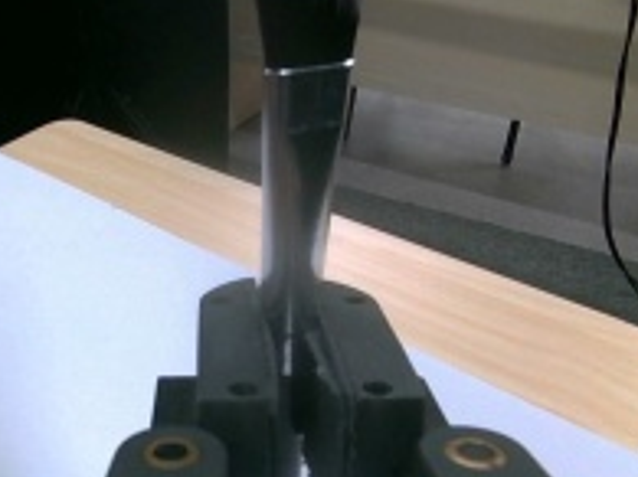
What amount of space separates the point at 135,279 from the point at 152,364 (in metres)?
0.071

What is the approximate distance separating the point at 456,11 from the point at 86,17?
72.0 cm

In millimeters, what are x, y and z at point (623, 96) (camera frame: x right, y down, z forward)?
(522, -245, 1346)

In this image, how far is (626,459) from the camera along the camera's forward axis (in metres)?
0.303

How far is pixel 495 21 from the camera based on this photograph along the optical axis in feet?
4.570

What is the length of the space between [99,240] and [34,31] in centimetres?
64.6

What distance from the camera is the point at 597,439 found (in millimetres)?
311

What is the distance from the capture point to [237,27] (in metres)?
1.714

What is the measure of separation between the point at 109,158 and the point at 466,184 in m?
1.311

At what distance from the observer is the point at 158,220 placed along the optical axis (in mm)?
490

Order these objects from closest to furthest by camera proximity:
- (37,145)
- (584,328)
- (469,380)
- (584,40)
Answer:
(469,380), (584,328), (37,145), (584,40)

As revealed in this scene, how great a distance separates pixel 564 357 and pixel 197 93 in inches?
41.10

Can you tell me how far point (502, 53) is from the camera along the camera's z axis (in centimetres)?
141.8

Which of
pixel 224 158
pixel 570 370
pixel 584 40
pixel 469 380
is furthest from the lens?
pixel 224 158

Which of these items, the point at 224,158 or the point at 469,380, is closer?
the point at 469,380

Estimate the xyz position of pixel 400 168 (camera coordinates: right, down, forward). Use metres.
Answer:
(0.195, -0.173, 1.846)

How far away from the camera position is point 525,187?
175.1 cm

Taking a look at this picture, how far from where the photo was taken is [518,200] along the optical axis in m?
1.712

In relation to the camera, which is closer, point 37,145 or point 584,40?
point 37,145

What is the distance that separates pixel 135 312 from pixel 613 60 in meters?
1.166

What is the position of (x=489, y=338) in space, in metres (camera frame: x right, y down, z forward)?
(0.089, 0.054, 0.393)

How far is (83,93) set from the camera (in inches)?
41.80

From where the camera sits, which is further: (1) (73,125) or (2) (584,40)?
(2) (584,40)
